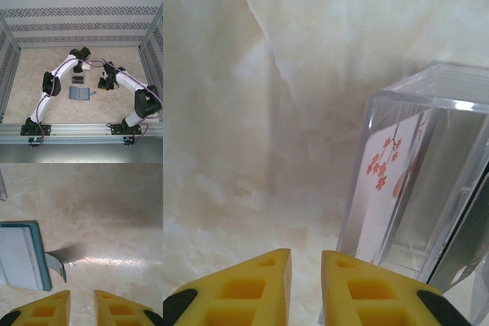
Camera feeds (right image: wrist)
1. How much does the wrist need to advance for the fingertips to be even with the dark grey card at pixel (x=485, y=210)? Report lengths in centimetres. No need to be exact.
1 cm.
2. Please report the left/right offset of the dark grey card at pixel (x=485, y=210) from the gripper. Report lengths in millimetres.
Right: 65 mm.
